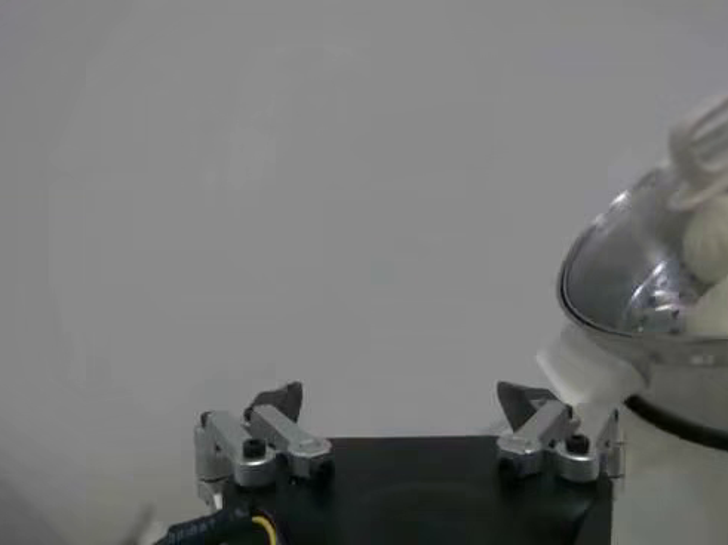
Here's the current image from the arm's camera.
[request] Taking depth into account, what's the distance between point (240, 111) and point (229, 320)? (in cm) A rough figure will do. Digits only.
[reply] 26
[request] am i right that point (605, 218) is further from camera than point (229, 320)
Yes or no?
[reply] no
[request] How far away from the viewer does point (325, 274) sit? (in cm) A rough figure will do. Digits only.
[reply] 62
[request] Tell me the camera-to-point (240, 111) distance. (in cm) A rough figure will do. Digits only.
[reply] 59
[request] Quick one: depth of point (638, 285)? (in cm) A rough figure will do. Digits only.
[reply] 38
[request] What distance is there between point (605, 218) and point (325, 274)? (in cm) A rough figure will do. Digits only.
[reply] 33
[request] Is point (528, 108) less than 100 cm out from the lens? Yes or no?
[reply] yes
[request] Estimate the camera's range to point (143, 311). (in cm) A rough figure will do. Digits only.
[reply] 65
